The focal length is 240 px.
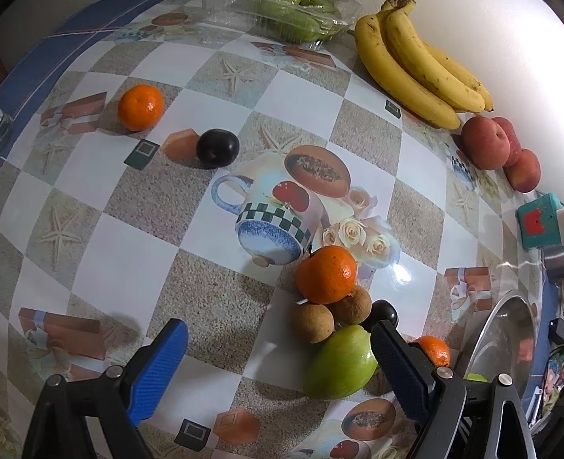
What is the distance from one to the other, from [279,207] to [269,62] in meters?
0.153

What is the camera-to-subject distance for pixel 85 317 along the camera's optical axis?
4.50 inches

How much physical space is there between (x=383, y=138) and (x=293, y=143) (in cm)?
8.8

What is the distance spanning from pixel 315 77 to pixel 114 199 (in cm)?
20.7

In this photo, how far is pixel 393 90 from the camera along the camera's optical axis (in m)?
0.215

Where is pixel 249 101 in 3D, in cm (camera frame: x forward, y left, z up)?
(18.1, 2.6, 10.7)

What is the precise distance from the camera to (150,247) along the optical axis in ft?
0.453

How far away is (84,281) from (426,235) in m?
0.271

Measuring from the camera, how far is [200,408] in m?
0.117

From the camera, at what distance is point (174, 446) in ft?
0.335

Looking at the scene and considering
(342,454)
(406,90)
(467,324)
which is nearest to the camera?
(342,454)

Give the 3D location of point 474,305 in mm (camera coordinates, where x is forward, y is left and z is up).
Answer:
(185, -201, -72)

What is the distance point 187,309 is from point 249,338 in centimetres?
4.3

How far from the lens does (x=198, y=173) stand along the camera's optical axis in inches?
6.18

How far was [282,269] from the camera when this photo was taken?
0.503 ft

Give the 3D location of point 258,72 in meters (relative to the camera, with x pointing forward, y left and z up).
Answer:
(0.191, 0.020, 0.147)

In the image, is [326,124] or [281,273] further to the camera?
[326,124]

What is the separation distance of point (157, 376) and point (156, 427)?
0.089 m

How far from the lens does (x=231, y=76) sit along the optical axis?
0.184 meters

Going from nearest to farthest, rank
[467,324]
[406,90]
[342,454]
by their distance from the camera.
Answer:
[342,454] < [467,324] < [406,90]

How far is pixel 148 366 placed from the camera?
0.068m
